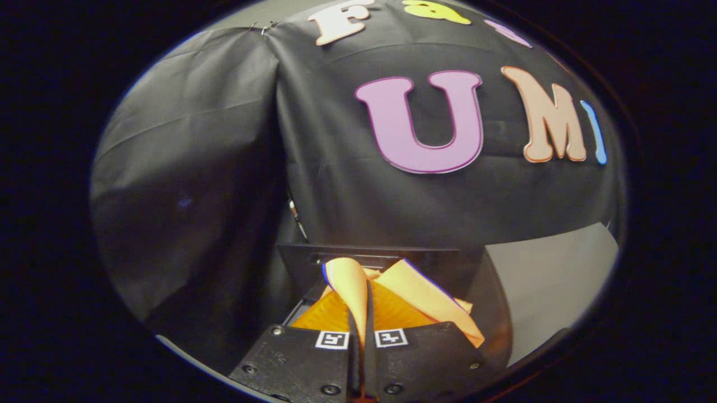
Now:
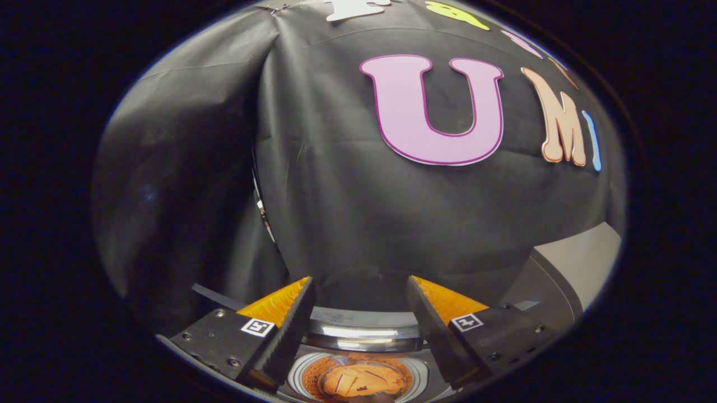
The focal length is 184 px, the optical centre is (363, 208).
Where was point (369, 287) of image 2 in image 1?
hidden
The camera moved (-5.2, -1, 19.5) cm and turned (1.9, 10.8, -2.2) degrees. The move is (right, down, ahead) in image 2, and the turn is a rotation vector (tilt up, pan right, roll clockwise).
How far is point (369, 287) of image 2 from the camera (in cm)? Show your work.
Match in image 1: hidden, so can't triangulate
Depth by eye ≈ 36.7 cm
